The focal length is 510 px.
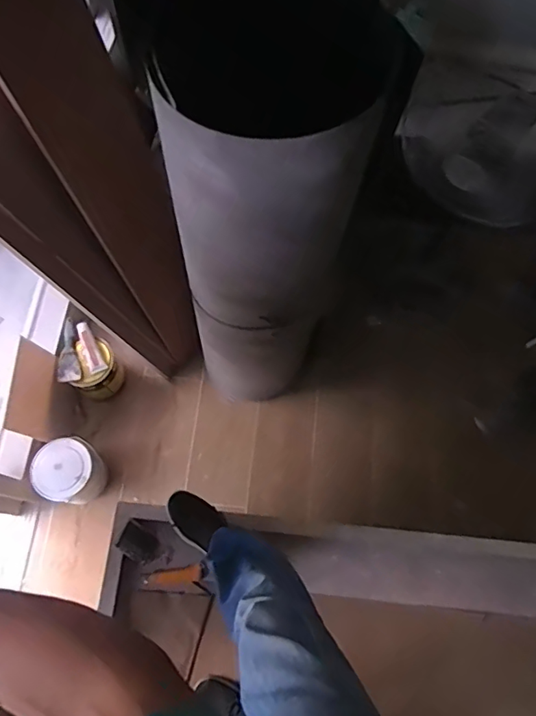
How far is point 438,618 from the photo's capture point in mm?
1186

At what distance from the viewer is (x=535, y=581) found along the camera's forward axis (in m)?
1.23

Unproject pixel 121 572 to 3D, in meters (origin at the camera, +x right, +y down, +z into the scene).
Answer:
(-0.348, 0.509, 1.227)

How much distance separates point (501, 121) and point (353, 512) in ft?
4.23

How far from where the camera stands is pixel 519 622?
1.21 meters

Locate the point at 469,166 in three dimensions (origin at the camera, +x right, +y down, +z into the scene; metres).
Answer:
(0.477, -0.452, 1.217)

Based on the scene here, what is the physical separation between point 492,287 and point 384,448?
66.8cm

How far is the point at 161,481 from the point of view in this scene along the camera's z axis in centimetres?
170.0

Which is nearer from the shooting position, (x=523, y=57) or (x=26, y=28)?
(x=26, y=28)

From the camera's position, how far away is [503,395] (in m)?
1.80

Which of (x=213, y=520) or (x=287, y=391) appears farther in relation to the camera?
(x=287, y=391)

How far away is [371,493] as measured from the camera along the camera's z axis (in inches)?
72.38

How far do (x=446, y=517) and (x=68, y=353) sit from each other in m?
1.40

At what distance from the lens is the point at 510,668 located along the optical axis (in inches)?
46.16

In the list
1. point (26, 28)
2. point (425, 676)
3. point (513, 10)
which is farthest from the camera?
point (513, 10)

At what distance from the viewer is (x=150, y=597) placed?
123.5cm

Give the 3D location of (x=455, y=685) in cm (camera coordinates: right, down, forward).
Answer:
(41.4, 72.2, 114.3)

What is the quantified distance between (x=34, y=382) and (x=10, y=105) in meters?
0.86

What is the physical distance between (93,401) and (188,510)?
0.65 m

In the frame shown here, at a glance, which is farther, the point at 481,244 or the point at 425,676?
the point at 481,244

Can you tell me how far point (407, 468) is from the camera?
6.037 ft

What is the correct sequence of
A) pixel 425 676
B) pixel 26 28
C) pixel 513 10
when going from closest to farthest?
pixel 26 28 → pixel 425 676 → pixel 513 10

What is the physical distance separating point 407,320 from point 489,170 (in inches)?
27.17
